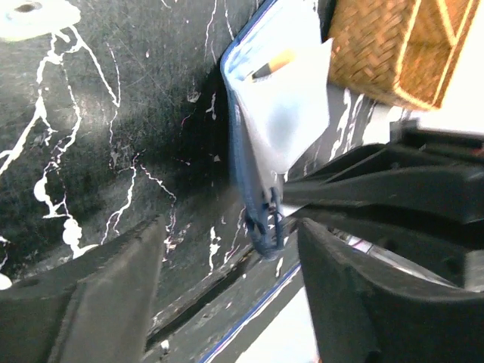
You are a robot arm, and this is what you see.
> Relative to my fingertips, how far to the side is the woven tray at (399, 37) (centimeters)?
Right by 12.2 cm.
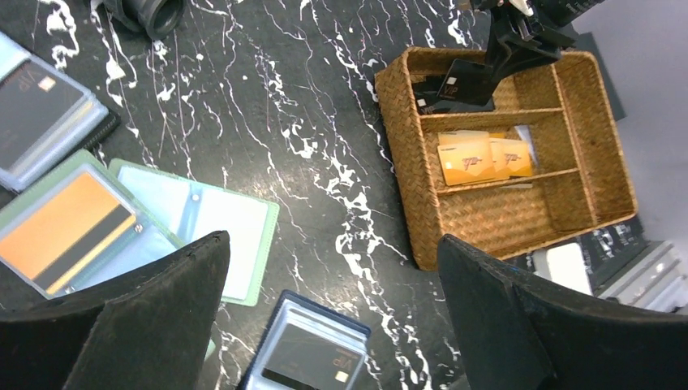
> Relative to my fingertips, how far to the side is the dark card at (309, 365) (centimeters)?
Left by 2.4 cm.
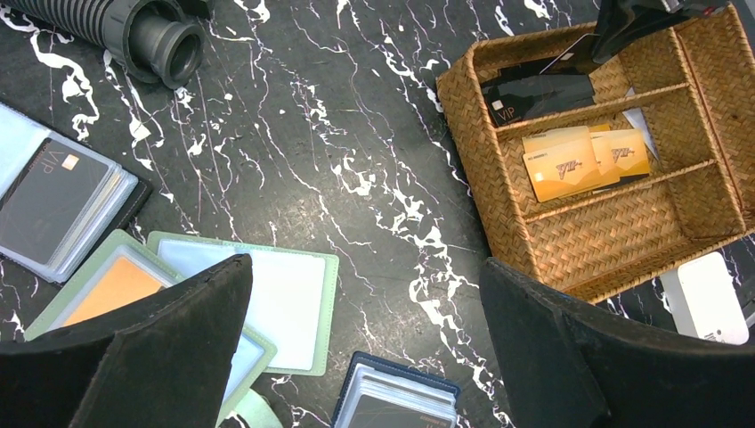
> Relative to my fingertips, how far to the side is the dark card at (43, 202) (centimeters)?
Left by 24.6 cm.
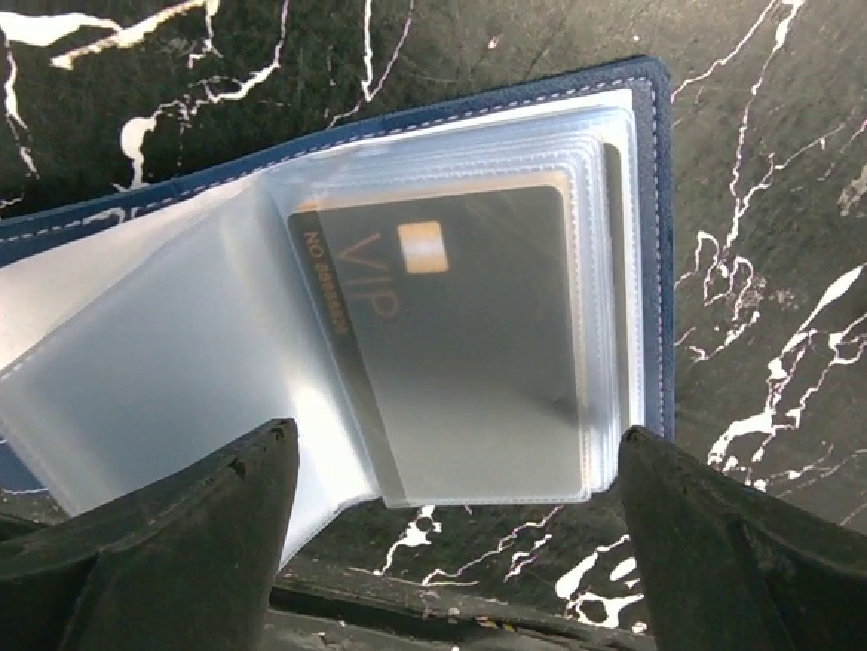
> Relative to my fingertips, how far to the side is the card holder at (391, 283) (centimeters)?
Left by 1.3 cm.
